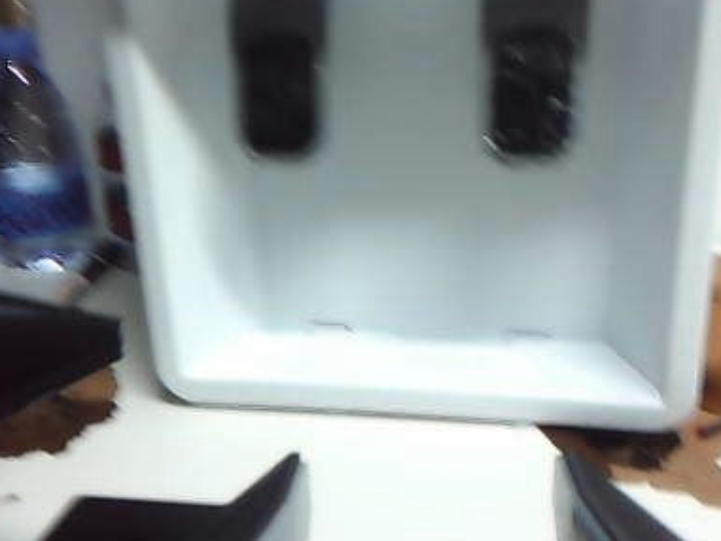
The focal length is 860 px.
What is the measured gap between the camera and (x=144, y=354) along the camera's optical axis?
1.642 ft

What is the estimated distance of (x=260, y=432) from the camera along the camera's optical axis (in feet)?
1.350

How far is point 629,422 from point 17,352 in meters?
0.261

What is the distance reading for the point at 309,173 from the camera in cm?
39.4

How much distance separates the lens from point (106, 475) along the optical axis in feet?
1.288

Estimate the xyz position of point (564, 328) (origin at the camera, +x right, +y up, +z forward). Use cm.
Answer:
(9.8, -2.8, 40.8)

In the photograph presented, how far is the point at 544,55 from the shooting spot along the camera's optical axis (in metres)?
0.313

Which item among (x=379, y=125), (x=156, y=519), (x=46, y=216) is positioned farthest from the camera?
(x=46, y=216)

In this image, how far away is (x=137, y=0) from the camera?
13.35 inches

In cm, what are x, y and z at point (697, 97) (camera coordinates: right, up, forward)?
(12.1, 6.2, 30.3)

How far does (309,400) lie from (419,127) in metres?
0.139

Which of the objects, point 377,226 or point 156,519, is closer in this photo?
point 156,519

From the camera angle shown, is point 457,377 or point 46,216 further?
point 46,216

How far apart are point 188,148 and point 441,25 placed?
4.89 inches

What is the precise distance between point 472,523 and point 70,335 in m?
0.191

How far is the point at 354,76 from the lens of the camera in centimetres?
36.5

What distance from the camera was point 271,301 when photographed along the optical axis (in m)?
0.438

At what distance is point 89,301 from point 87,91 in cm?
15.8

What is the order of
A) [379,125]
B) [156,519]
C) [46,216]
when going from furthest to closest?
[46,216]
[379,125]
[156,519]

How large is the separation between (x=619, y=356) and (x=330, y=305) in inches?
5.60

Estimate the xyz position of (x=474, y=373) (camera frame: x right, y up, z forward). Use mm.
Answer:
(54, -49, 408)

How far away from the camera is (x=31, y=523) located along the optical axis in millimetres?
365
